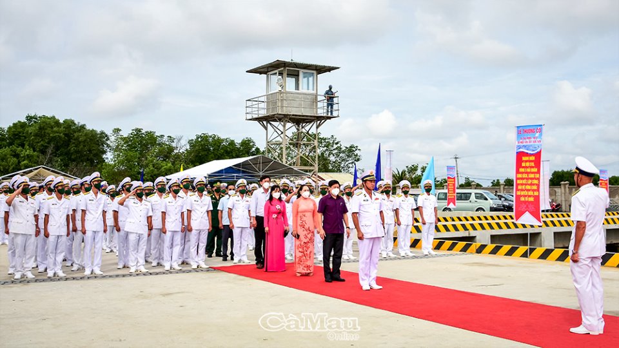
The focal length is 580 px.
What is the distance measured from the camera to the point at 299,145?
3594 centimetres

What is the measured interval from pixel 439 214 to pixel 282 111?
1102cm

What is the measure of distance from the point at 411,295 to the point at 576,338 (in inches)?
114

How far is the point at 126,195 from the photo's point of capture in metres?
11.9

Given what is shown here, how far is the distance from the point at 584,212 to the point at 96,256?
28.4 ft

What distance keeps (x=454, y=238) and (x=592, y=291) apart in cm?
1562

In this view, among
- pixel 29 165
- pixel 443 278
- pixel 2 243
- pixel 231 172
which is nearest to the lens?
pixel 443 278

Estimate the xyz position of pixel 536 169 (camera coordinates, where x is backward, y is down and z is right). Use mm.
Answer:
(-14656, -122, 5698)

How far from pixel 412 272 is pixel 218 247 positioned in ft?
17.0

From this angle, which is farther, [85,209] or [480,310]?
[85,209]

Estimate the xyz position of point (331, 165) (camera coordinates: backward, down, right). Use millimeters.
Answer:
(-53688, -802, 1989)

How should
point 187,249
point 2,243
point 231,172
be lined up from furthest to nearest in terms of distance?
point 231,172
point 2,243
point 187,249

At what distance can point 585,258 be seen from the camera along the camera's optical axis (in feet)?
20.8

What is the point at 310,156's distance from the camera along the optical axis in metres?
38.6

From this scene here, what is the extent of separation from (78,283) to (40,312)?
274cm

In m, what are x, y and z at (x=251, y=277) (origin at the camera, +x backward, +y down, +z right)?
(-10.79, 1.92, -1.08)

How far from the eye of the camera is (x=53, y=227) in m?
10.9

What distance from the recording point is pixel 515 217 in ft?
50.9

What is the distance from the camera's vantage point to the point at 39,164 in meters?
43.3

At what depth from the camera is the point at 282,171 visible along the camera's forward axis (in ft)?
92.0

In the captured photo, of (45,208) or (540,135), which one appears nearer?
(45,208)

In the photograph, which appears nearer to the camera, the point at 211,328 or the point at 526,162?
the point at 211,328

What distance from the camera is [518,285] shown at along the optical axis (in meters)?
9.81
